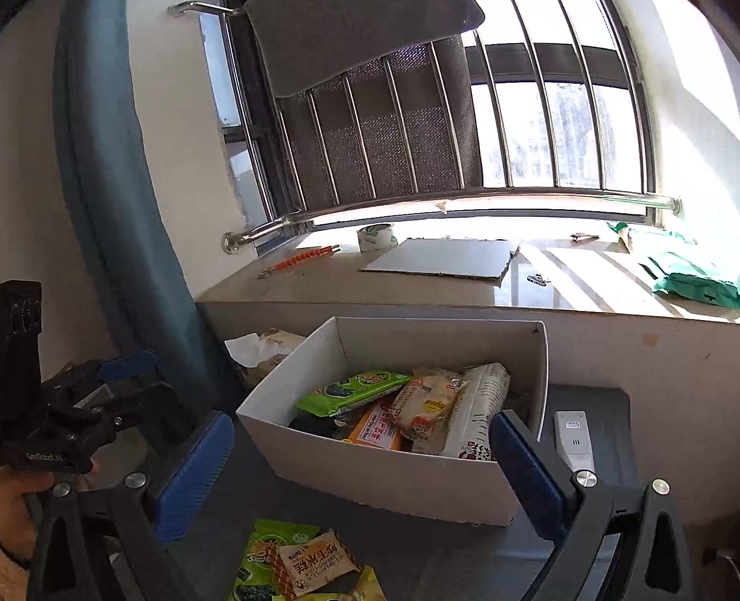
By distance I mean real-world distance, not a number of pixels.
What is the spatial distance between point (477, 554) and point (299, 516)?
19.8 cm

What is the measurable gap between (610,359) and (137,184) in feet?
2.971

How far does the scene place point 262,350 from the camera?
47.5cm

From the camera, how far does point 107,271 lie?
51.7cm

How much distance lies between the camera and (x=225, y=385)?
71.3cm

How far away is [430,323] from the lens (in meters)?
0.386

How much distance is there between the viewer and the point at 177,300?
596mm

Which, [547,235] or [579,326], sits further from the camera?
[547,235]

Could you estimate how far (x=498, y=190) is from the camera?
2.307 ft

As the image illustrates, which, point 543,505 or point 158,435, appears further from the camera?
point 158,435

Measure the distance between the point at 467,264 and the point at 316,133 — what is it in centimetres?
63.9

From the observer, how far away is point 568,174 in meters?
0.610

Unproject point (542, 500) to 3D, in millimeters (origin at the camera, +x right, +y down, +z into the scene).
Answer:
(48, 53, 61)

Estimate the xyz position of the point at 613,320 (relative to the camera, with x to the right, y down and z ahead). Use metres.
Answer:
(0.320, 0.018, 0.312)

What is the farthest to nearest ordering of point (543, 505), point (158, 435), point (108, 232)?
point (158, 435) > point (108, 232) > point (543, 505)

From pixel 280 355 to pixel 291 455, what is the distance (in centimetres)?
19.0

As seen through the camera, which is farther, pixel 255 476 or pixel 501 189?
pixel 501 189

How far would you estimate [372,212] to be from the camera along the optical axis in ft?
3.009

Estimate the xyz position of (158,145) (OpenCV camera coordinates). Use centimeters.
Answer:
(-52.5, -40.7, 57.3)

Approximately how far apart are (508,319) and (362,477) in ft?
0.884

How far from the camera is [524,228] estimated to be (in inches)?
27.13

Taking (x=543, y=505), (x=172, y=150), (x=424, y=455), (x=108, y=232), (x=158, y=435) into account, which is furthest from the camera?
(x=158, y=435)

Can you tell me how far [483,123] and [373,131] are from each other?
301 mm
